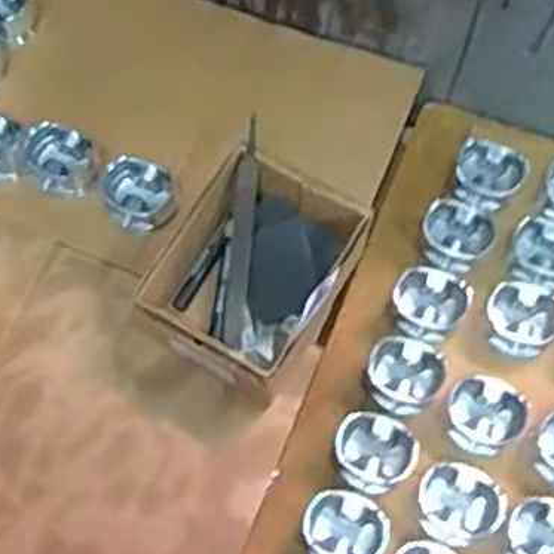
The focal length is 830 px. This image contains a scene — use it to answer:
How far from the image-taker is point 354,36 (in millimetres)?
939

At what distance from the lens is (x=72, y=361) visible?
2.668 feet

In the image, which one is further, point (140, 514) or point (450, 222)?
point (450, 222)

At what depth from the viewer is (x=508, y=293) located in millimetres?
870

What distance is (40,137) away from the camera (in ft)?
2.86

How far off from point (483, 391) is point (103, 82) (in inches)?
22.24

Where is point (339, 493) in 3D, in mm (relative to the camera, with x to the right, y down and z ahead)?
(59, 206, 795)

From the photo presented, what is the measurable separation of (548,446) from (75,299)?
0.49 metres

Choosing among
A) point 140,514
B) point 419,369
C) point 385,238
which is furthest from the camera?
point 385,238

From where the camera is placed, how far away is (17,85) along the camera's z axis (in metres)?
0.98

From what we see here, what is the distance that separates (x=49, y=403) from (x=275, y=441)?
0.727 feet

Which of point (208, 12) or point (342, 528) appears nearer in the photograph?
point (342, 528)

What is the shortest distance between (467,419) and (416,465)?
0.230 ft

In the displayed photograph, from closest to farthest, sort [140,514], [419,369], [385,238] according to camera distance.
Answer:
[140,514]
[419,369]
[385,238]

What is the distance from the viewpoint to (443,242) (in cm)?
89.3

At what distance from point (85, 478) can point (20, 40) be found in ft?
1.64

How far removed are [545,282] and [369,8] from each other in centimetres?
34.9

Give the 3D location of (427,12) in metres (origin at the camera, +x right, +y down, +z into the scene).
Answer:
(0.159, -0.281, 0.882)

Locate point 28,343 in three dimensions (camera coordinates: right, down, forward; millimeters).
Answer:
(-247, 66, 821)

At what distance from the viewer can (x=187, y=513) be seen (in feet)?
2.49

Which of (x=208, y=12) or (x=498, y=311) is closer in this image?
(x=498, y=311)

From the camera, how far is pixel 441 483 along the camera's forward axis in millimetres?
803

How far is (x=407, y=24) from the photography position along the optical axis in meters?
0.91
